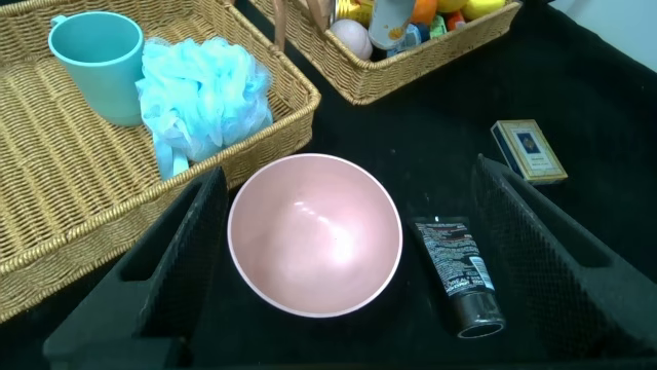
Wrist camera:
Estimate the distance that separates point (x=292, y=305) and point (x=183, y=183).
(1) 204 millimeters
(2) 100 millimeters
(3) 70 millimeters
(4) 142 millimeters
-> 4
Point (x=209, y=94) — depth?
(1) 66 millimeters
(2) 108 millimeters
(3) 179 millimeters
(4) 296 millimeters
-> 4
Depth to point (x=340, y=85), please.
(1) 265 millimeters
(2) 457 millimeters
(3) 154 millimeters
(4) 787 millimeters
-> 2
Work out how far point (x=292, y=305) is from the camera's viewpoint.
(1) 271 millimeters
(2) 131 millimeters
-> 1
Depth estimate for point (x=183, y=183), please.
(1) 1276 millimeters
(2) 141 millimeters
(3) 613 millimeters
(4) 294 millimeters
-> 4
Can you estimate how far point (x=53, y=301) is from point (x=209, y=94)?
(1) 1087 millimeters
(2) 227 millimeters
(3) 496 millimeters
-> 2
distance from camera to point (x=580, y=65)?
(1) 582 millimeters
(2) 288 millimeters
-> 1
Tell me the distance from the viewpoint to point (x=127, y=41).
(1) 116 millimeters
(2) 340 millimeters
(3) 198 millimeters
-> 2
